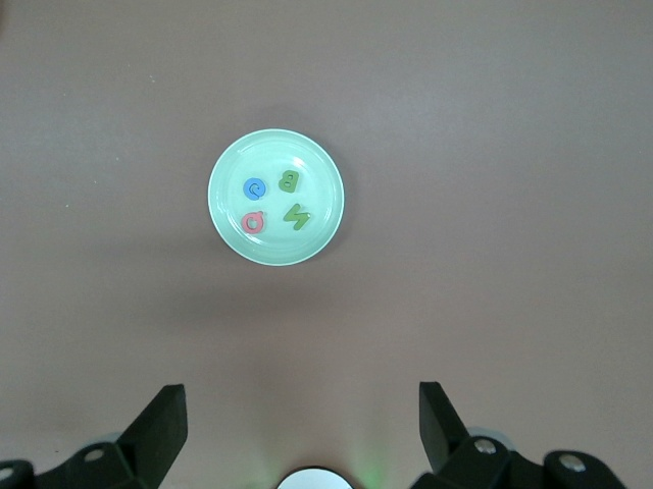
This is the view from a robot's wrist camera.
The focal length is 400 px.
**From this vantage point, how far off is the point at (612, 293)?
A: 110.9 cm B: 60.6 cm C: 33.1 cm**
B

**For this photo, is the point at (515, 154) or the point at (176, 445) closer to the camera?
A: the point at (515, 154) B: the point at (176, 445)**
B

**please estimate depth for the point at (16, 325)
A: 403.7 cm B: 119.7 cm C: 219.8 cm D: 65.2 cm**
D

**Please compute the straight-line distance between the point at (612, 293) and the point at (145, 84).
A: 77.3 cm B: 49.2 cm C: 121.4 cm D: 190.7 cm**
A

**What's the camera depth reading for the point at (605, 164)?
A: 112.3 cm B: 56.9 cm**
B

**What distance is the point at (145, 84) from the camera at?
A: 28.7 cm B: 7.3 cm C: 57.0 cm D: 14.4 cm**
C

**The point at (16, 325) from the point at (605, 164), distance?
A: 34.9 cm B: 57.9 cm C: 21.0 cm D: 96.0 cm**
D

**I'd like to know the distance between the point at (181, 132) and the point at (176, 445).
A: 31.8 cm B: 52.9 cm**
B

